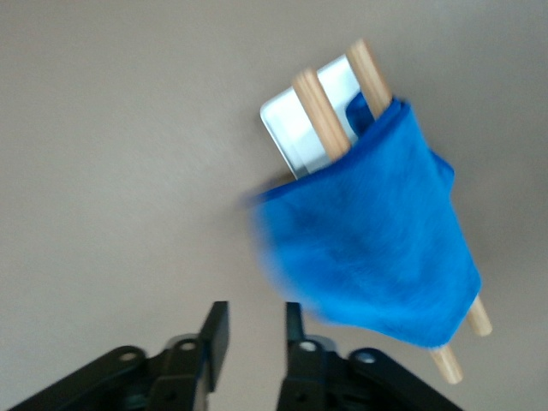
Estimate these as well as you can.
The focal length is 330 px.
The planar move that aligns the end effector with the towel at (362, 241) is 0.063m to the right and 0.039m up.
Moving straight along its axis, the tool tip reaches the level of the towel at (362, 241) after 0.043m.
